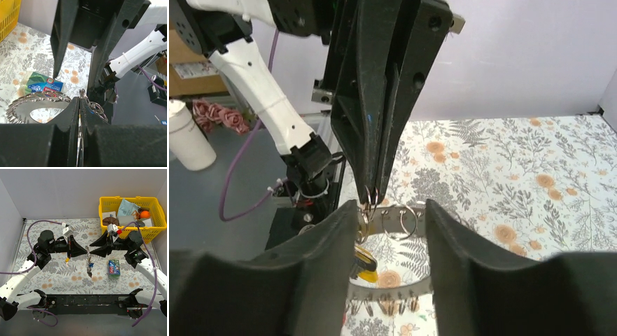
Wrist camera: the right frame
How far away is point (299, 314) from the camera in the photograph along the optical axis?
58mm

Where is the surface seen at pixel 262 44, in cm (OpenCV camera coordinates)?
(-33.1, -32.1, 69.0)

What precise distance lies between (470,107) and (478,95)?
43 mm

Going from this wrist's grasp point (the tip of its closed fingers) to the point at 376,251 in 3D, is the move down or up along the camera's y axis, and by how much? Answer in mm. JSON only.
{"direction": "down", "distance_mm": 131}

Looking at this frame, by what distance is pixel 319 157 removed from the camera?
53.1 centimetres

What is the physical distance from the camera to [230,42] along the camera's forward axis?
42.3 centimetres

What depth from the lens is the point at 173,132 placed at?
2.005 feet

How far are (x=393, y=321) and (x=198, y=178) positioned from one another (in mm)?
590

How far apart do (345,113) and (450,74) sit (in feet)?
2.073

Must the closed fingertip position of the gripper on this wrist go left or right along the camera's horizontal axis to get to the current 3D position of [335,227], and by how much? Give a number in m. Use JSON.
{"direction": "left", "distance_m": 0.020}

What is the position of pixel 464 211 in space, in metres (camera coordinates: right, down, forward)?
(0.146, 0.084, 0.566)

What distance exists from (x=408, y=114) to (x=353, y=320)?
1.252 ft

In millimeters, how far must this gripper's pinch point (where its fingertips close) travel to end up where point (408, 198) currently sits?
452

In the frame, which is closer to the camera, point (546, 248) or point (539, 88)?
point (546, 248)

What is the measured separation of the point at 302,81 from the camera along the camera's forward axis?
0.773 meters

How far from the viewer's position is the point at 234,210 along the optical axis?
0.601 meters

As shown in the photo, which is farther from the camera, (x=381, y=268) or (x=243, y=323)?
(x=381, y=268)

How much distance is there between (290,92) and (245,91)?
0.358m

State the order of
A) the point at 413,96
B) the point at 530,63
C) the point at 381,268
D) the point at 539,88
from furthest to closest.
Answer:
the point at 539,88 → the point at 530,63 → the point at 381,268 → the point at 413,96

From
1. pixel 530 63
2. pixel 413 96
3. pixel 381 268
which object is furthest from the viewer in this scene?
pixel 530 63

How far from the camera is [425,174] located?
64.5 cm

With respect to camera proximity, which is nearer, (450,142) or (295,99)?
(450,142)

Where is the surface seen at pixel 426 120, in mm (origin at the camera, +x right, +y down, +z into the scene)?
(104, -161, 869)

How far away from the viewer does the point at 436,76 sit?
2.503ft

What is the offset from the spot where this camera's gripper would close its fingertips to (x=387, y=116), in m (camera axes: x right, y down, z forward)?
(-0.002, -0.052, 0.019)

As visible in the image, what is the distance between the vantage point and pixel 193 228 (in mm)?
574

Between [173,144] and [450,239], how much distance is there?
0.762 meters
